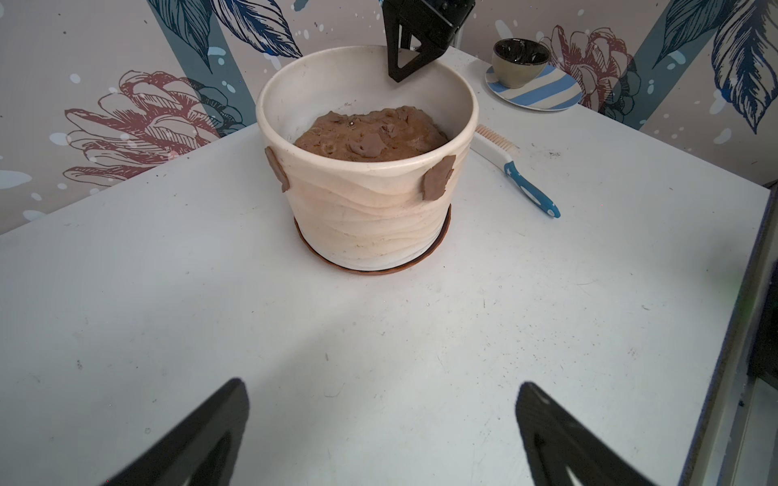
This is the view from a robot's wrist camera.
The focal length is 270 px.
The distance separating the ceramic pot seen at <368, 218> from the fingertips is 15.6 centimetres.
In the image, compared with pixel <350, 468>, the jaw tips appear higher.
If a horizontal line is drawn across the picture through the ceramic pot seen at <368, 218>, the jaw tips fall below it.
